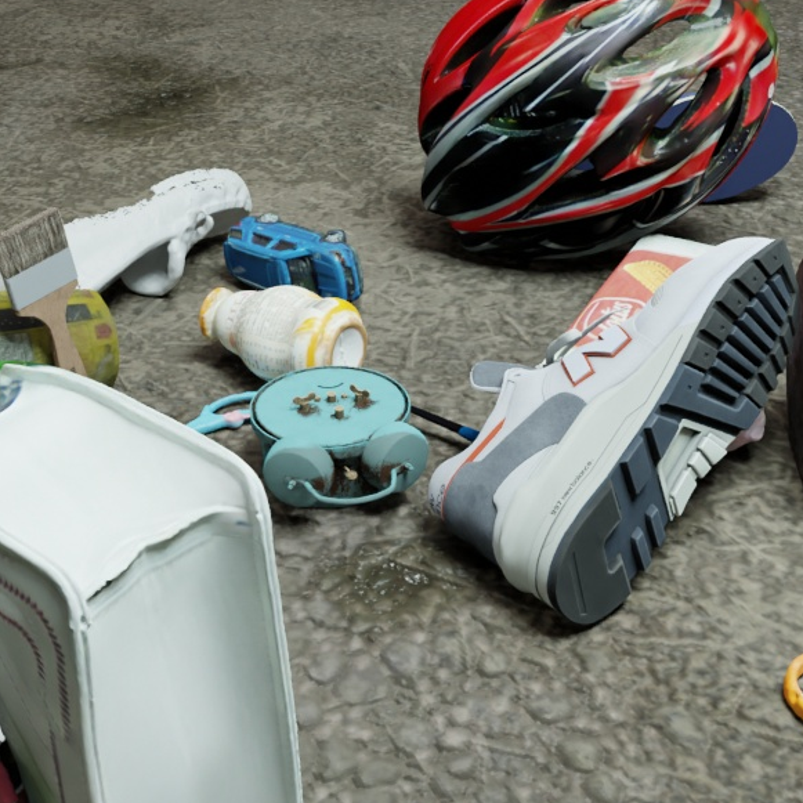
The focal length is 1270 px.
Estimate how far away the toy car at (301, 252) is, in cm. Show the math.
Edge pixels: (223, 245), (359, 265)
True size across the line of sight ≈ 9.9 cm
Size in the image = √((359 − 223)² + (265 − 245)²) = 137 px
Depth = focal length × true size ÷ size in the image = 1270 × 9.9 ÷ 137 = 91.8 cm
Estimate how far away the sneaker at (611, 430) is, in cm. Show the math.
Edge pixels: (781, 241), (504, 576)
True size across the line of sight ≈ 22.5 cm
Size in the image = √((781 − 504)² + (576 − 241)²) = 435 px
Depth = focal length × true size ÷ size in the image = 1270 × 22.5 ÷ 435 = 65.7 cm
